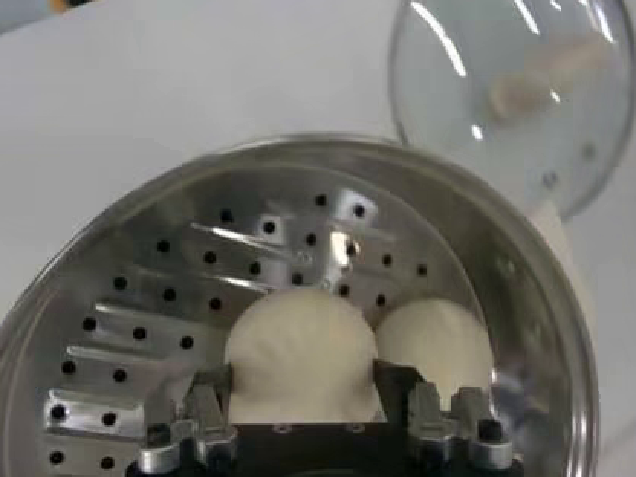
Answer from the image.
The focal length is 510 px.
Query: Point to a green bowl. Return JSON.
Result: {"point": null}
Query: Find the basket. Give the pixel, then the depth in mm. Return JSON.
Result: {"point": [98, 369], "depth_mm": 242}
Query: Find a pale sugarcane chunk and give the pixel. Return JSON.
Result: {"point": null}
